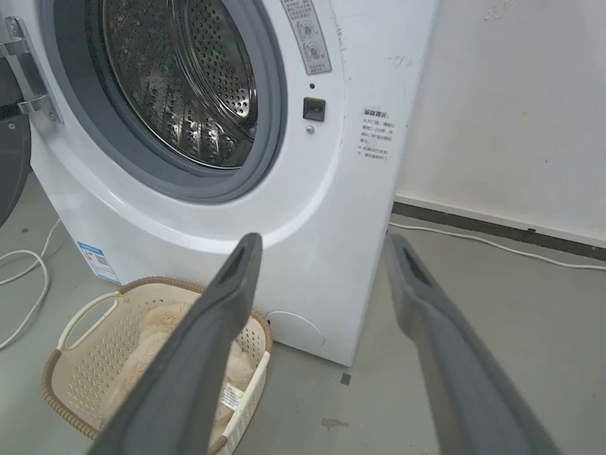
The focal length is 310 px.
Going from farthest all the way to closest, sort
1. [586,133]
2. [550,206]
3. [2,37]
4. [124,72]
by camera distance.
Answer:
[550,206]
[586,133]
[124,72]
[2,37]

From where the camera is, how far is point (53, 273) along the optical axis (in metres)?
0.773

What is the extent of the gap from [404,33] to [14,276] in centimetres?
99.4

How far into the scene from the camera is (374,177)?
0.314m

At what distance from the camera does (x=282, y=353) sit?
0.615 meters

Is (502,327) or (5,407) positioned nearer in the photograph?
(5,407)

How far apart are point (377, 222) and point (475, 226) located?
68.0cm

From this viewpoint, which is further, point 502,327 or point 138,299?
point 502,327

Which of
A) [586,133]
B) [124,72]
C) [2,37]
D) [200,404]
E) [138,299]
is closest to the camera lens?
[200,404]

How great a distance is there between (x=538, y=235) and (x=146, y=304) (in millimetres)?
978

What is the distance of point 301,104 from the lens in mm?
317

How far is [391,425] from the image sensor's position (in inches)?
20.51

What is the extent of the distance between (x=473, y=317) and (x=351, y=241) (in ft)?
1.589

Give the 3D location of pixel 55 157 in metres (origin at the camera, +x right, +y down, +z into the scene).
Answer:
(-0.396, -0.112, 0.495)

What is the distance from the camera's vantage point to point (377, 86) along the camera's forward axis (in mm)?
262

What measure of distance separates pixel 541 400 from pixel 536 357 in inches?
3.65

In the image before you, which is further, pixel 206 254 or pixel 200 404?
pixel 206 254

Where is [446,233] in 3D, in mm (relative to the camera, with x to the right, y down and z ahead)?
(422, 17, 897)

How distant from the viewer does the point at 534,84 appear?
2.094 feet

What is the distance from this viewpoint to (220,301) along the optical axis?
3.16 inches

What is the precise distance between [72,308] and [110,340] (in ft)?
0.795

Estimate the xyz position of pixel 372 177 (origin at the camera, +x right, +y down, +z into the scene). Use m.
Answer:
(0.071, -0.051, 0.314)

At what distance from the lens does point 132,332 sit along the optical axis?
22.92 inches
